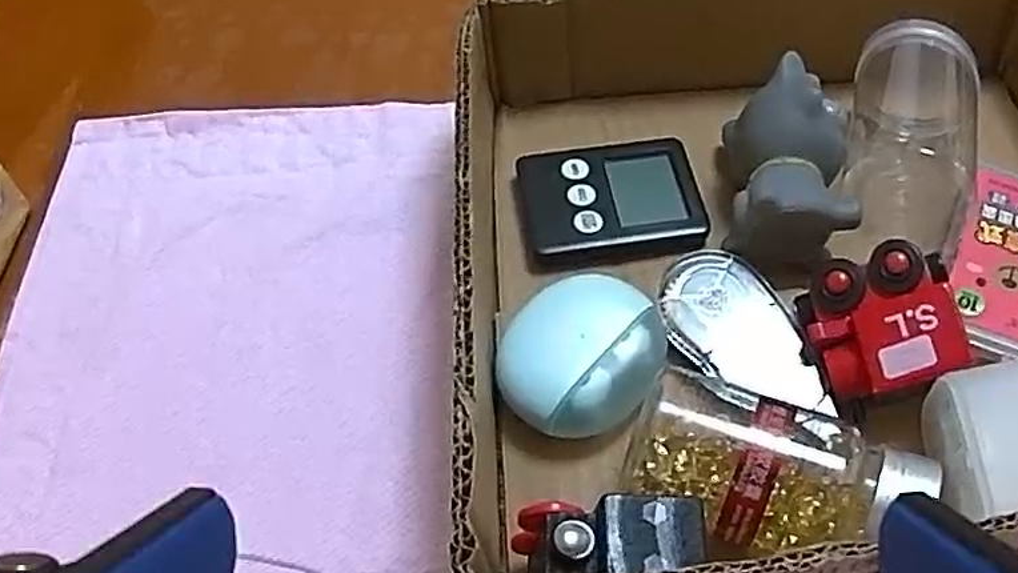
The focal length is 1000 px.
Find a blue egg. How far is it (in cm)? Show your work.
Location: (580, 351)
Opposite edges: (519, 419), (646, 293)
Size in pixels = √((646 - 519)² + (419 - 293)²) = 179 px
True size ≈ 6.0 cm
Distance = focal length · true size / size in pixels = 1000 · 6.0 / 179 = 33.5 cm
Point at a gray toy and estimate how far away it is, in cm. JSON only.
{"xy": [785, 153], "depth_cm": 35.4}
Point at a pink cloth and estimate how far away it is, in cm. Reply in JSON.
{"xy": [251, 288], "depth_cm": 39.2}
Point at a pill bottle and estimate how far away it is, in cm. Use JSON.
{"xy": [770, 460], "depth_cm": 27.6}
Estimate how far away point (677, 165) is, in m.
0.394
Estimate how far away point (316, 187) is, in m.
0.423
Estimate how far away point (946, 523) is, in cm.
12.1
